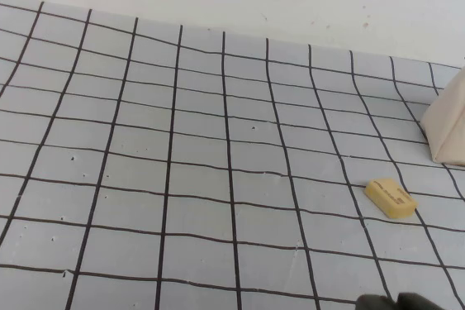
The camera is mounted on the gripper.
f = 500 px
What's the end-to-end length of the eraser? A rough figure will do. 4cm, roughly.
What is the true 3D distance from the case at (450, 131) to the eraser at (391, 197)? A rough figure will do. They're about 10cm apart.
